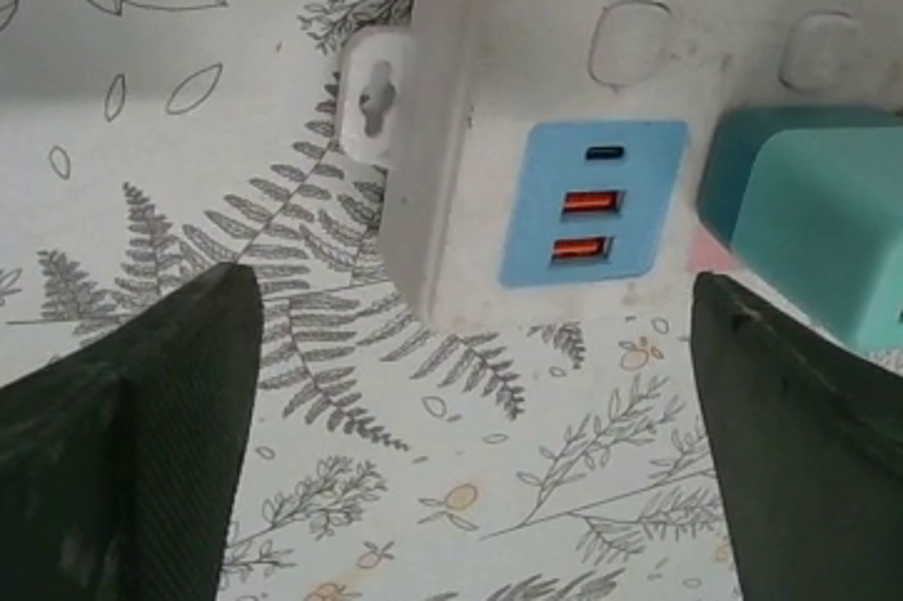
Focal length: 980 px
**Question:** For someone opposite the camera, to bring the blue USB outlet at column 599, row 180 closer to the plug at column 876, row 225, should I say move it to your right or left?
**Answer:** Left.

**Question:** After the wrist spins the camera half a turn around its viewing axis, where would the blue USB outlet be relative to the plug: left or right?
**Answer:** Right.

